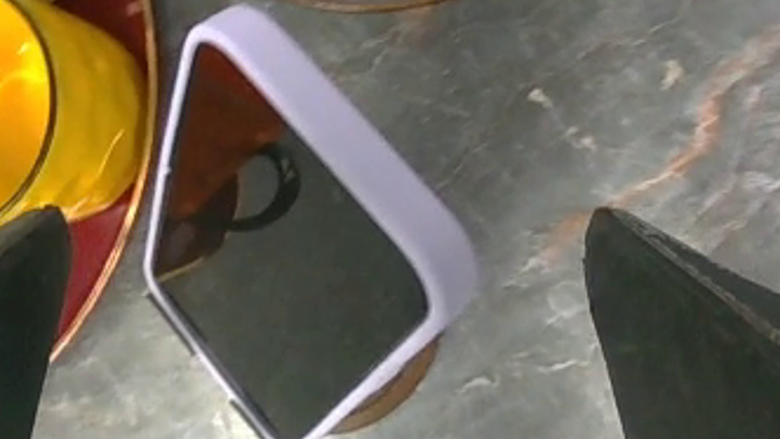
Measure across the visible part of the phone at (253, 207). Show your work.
Real span ≈ 7.4 cm
Edge pixels: (172, 112), (396, 372)
Span in the image = sqrt((396 - 172)^2 + (372 - 112)^2) = 343 px
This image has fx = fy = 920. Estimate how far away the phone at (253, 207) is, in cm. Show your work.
Distance from the camera = focal length * real span / span in the image = 920 * 7.4 / 343 = 19.8 cm
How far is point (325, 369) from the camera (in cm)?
21.6
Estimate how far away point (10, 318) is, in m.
0.124
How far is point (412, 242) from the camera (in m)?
0.158
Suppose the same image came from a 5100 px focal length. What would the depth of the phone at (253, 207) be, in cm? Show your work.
Distance from the camera = focal length * real span / span in the image = 5100 * 7.4 / 343 = 110.0 cm
